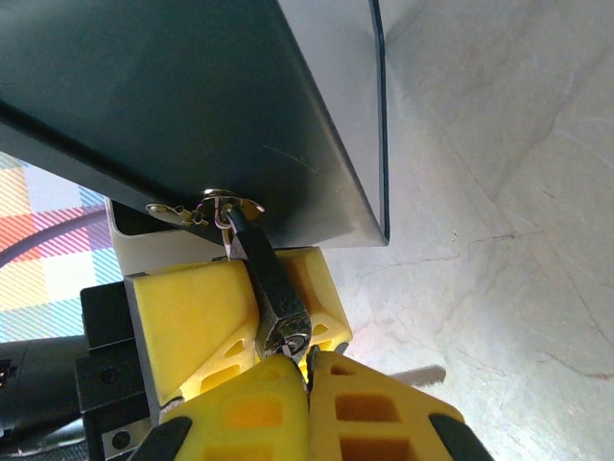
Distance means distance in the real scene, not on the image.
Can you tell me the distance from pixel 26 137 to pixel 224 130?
40 millimetres

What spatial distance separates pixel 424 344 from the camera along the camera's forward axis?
22.5 centimetres

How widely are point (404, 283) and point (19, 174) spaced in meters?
0.772

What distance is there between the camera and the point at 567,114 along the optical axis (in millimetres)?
118

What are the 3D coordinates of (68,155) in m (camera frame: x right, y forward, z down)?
(-0.053, 0.085, -0.017)

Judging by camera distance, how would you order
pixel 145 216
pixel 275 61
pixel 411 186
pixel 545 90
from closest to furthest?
pixel 275 61 → pixel 545 90 → pixel 145 216 → pixel 411 186

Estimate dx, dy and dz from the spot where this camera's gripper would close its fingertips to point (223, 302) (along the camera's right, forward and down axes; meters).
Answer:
(-0.022, 0.005, -0.017)

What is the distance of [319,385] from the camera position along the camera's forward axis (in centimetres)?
7.2

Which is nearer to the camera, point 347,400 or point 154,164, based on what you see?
point 347,400

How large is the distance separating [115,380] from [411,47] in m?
0.202

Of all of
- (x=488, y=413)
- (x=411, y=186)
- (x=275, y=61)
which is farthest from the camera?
(x=411, y=186)

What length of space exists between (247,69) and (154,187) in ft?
0.173

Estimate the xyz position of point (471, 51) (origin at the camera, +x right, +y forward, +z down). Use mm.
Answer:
(69, 152, -73)

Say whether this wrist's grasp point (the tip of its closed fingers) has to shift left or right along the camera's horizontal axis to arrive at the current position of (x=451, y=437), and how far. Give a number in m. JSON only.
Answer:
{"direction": "right", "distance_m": 0.021}

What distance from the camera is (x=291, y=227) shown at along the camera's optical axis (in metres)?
0.145

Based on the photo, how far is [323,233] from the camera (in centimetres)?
15.5

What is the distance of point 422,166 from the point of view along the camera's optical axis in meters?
0.198

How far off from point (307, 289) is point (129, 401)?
0.089 m

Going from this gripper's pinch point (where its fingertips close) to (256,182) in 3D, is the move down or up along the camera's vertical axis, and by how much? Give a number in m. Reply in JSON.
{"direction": "up", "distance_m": 0.049}

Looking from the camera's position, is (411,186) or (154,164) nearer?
(154,164)

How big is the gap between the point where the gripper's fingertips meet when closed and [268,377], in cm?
1.9

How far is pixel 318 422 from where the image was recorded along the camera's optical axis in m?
0.061

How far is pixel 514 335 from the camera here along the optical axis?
0.155 meters

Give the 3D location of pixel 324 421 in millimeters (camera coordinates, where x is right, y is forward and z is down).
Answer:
(4, 61, 31)

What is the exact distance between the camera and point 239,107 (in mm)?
78

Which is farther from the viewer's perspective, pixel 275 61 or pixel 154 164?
pixel 154 164
